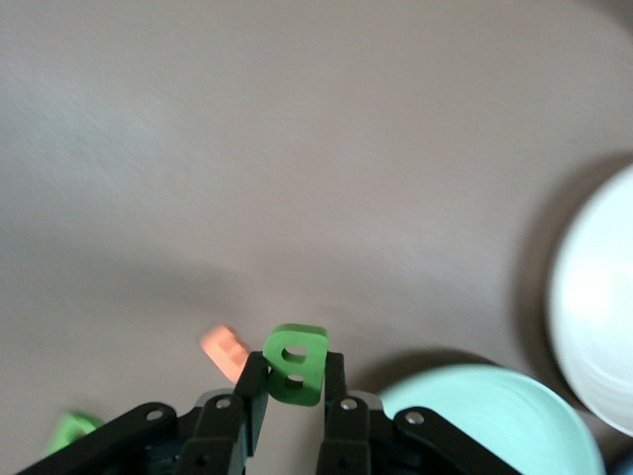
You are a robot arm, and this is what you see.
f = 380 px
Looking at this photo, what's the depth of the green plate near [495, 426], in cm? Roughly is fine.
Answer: 26 centimeters
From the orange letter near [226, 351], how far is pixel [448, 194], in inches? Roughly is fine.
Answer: 7 inches
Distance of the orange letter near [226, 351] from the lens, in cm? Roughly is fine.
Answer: 24 centimeters
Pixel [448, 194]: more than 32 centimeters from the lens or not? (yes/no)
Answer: no
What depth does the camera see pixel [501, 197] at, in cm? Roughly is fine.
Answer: 26 centimeters
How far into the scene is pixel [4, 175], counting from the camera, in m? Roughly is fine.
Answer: 0.22 meters
